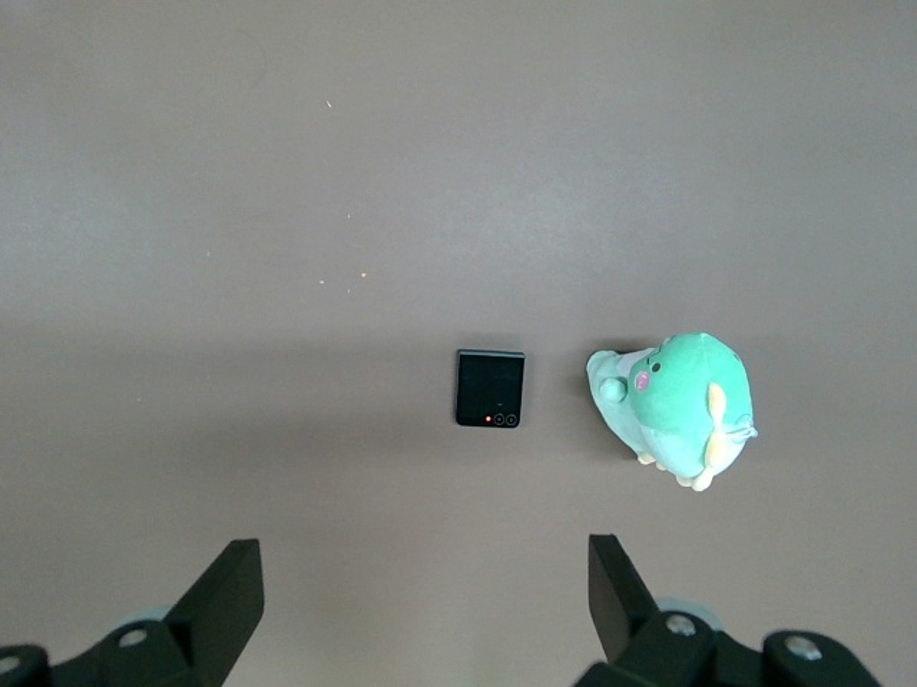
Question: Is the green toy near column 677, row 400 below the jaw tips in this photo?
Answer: no

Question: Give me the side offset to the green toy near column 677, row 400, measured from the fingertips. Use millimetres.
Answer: right: 183 mm

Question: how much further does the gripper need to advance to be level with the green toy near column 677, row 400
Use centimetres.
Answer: approx. 27.1 cm

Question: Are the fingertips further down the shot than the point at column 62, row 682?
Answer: no

